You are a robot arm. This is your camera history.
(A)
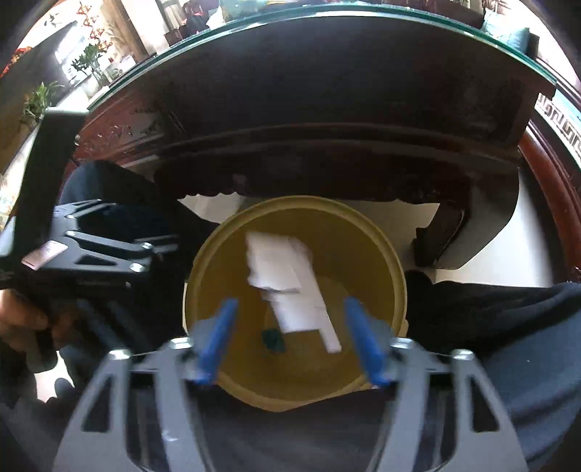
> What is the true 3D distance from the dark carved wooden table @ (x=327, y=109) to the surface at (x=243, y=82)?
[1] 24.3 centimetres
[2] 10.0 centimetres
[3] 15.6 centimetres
2
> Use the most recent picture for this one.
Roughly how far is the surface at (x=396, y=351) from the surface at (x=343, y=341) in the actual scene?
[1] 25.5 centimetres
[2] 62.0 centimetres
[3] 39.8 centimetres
3
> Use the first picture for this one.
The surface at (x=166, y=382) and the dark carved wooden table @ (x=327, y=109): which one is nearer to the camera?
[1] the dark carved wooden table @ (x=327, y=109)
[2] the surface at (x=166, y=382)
2
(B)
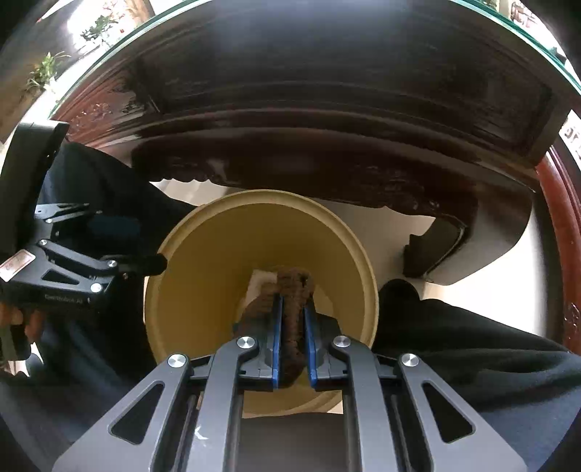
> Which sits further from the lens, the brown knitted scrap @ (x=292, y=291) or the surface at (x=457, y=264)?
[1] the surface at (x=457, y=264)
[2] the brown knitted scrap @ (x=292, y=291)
1
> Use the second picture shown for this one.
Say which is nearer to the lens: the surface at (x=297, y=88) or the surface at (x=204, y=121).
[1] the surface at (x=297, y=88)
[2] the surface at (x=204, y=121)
1
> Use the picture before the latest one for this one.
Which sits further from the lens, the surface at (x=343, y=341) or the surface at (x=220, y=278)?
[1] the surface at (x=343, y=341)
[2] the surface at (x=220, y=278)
1
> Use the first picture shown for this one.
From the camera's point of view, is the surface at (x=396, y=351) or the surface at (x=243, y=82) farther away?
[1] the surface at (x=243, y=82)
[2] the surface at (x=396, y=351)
1
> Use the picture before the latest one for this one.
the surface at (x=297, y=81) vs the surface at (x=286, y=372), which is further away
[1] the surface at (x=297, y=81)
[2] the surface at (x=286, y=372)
2
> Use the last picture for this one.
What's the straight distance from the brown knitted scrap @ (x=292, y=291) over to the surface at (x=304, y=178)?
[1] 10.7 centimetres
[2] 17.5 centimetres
2
